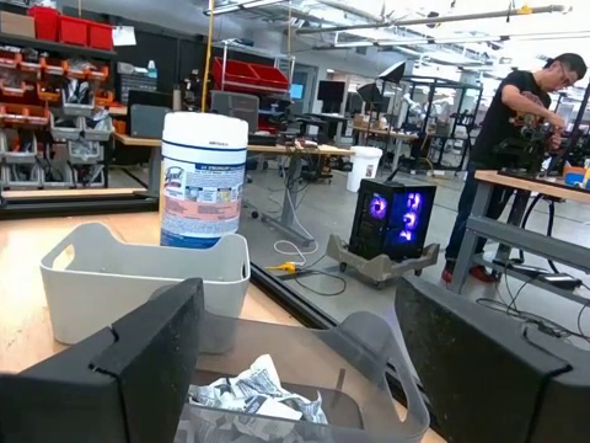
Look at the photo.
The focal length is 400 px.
What's the z-distance of the spot at <183, 393> from the camera? In metres, please. Answer in JSON.
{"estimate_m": 0.09}
Say the depth of the spot at <267, 37>. In metres, please. Answer in JSON.
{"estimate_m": 5.17}
the spot at <80, 118> or the spot at <422, 356> nearer to camera
Answer in JSON.
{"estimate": "spot at <422, 356>"}
between the spot at <540, 268> and the spot at <6, 323> which is further from camera
Answer in JSON.
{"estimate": "spot at <540, 268>"}
